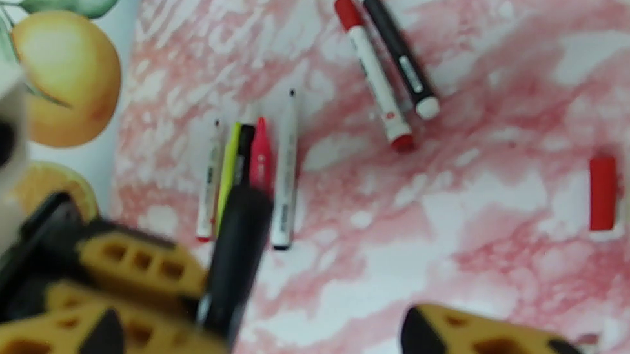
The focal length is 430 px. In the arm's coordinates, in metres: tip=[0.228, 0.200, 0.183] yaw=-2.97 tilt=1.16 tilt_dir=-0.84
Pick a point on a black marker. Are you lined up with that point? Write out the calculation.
Black marker: at (421, 93)
Going straight down, the gripper lands at: (516, 290)
Error right in the picture ≈ -0.039 m
Error up in the picture ≈ 0.132 m
Picture right, in the arm's axes = (cos(yaw), sin(yaw)) = (cos(-2.97), sin(-2.97)) = (-0.985, -0.171)
Picture up, in the arm's axes = (-sin(yaw), cos(yaw)) = (0.171, -0.985)
Move = error right × picture right + error up × picture up = -0.039 × (-0.985, -0.171) + 0.132 × (0.171, -0.985) = (0.061, -0.123) m
Target = tip + move = (0.228, 0.200) + (0.061, -0.123) = (0.289, 0.077) m
Distance to move = √(0.061² + (-0.123)²) = 0.137 m
Lined up (within 0.02 m)? 0.137 ≥ 0.02, so no
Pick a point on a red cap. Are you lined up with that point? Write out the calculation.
Red cap: at (346, 10)
Going straight down, the gripper lands at: (516, 290)
Error right in the picture ≈ -0.089 m
Error up in the picture ≈ 0.226 m
Picture right, in the arm's axes = (cos(yaw), sin(yaw)) = (cos(-2.97), sin(-2.97)) = (-0.985, -0.171)
Picture up, in the arm's axes = (-sin(yaw), cos(yaw)) = (0.171, -0.985)
Move = error right × picture right + error up × picture up = -0.089 × (-0.985, -0.171) + 0.226 × (0.171, -0.985) = (0.126, -0.207) m
Target = tip + move = (0.228, 0.200) + (0.126, -0.207) = (0.354, -0.007) m
Distance to move = √(0.126² + (-0.207)²) = 0.242 m
Lined up (within 0.02 m)? 0.242 ≥ 0.02, so no
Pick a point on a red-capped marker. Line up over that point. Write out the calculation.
Red-capped marker: at (398, 132)
Going straight down, the gripper lands at: (516, 290)
Error right in the picture ≈ -0.061 m
Error up in the picture ≈ 0.112 m
Picture right, in the arm's axes = (cos(yaw), sin(yaw)) = (cos(-2.97), sin(-2.97)) = (-0.985, -0.171)
Picture up, in the arm's axes = (-sin(yaw), cos(yaw)) = (0.171, -0.985)
Move = error right × picture right + error up × picture up = -0.061 × (-0.985, -0.171) + 0.112 × (0.171, -0.985) = (0.079, -0.100) m
Target = tip + move = (0.228, 0.200) + (0.079, -0.100) = (0.307, 0.100) m
Distance to move = √(0.079² + (-0.100)²) = 0.127 m
Lined up to begin with (within 0.02 m)? 0.127 ≥ 0.02, so no
